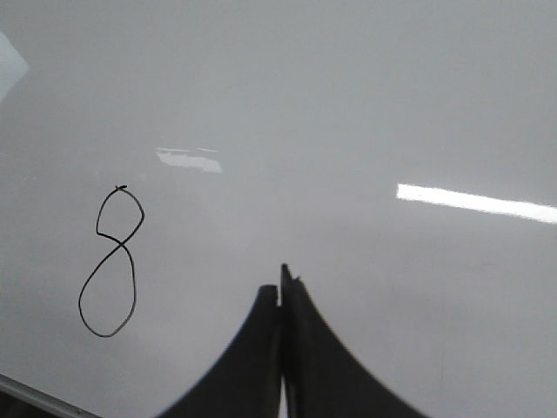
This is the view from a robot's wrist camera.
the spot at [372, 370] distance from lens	36.8 centimetres.
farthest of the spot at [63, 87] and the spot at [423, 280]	The spot at [63, 87].
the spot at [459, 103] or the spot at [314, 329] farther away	The spot at [459, 103].
